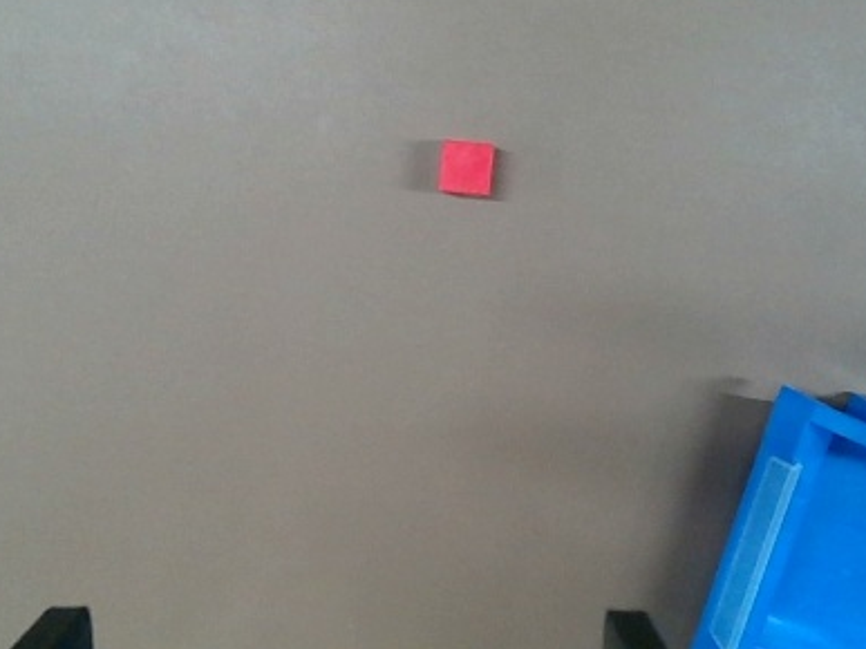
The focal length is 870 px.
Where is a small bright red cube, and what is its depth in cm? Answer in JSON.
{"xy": [466, 162], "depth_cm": 60.4}
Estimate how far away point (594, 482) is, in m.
0.667
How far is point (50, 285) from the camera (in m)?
0.649
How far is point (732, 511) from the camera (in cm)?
66.7
